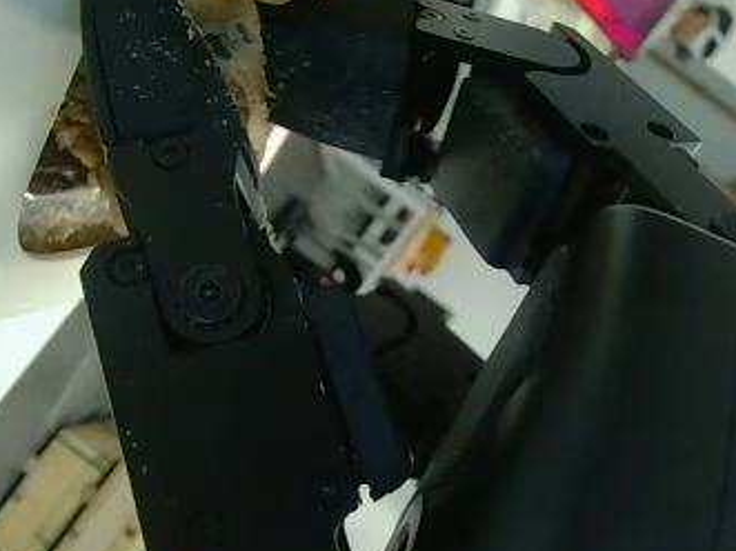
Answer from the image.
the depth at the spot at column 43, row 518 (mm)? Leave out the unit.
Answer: 2785
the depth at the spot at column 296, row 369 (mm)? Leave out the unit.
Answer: 74
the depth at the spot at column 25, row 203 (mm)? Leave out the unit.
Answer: 122
